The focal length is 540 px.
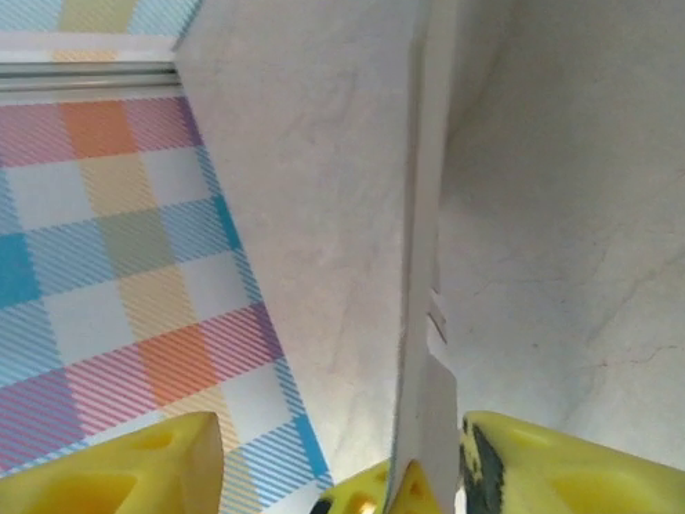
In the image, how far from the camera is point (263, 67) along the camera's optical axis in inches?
24.46

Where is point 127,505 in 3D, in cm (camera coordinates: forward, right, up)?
(6.4, -2.5, -2.9)

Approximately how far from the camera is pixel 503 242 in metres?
0.435

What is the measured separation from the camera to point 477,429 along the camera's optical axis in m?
0.085

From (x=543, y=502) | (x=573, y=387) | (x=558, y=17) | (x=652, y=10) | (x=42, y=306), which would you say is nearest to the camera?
(x=543, y=502)

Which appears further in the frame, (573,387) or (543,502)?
(573,387)

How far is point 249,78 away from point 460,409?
1.458 ft

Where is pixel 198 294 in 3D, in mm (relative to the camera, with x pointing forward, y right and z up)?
(759, -202, -53)

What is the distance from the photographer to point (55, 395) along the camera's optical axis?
623mm

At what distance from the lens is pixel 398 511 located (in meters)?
0.194

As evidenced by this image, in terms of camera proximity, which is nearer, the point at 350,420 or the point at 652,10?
the point at 652,10

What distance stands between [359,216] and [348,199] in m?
0.022

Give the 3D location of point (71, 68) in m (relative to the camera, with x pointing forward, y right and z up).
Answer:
(0.726, -0.374, 0.260)

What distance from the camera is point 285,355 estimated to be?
80.1cm

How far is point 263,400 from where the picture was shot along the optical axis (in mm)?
764

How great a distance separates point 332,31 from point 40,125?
0.437 metres

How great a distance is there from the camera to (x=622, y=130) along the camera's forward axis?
348 mm

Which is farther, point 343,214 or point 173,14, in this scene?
point 173,14

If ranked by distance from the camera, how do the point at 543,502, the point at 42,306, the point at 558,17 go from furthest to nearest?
the point at 42,306 > the point at 558,17 > the point at 543,502

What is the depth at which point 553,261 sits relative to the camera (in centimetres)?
40.7

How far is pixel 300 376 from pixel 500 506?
656mm

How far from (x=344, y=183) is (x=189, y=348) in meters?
0.331

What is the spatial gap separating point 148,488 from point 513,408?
1.460 feet
